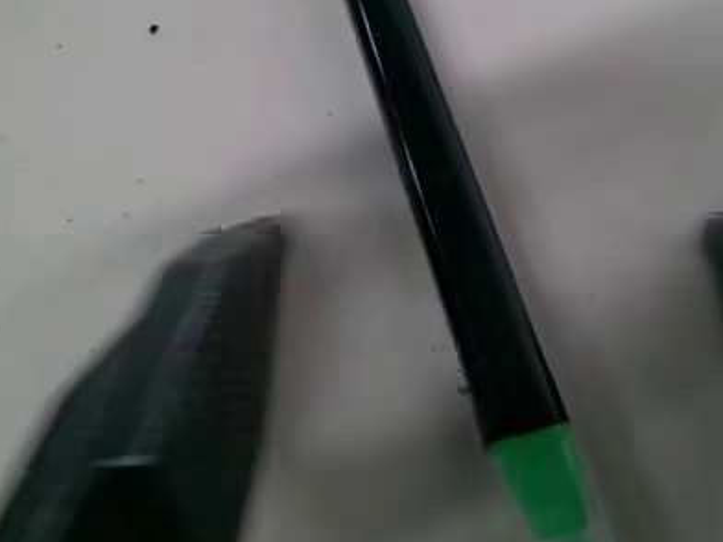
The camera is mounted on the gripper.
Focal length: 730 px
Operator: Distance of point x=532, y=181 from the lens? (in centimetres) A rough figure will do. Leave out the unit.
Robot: 11
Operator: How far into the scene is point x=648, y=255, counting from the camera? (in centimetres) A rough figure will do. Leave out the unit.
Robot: 10
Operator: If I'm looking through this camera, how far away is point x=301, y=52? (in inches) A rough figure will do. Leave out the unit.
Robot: 5
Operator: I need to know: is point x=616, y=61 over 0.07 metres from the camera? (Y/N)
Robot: Y
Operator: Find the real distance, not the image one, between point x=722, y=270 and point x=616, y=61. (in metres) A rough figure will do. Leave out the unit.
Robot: 0.04
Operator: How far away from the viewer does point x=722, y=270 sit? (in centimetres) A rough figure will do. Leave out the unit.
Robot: 9
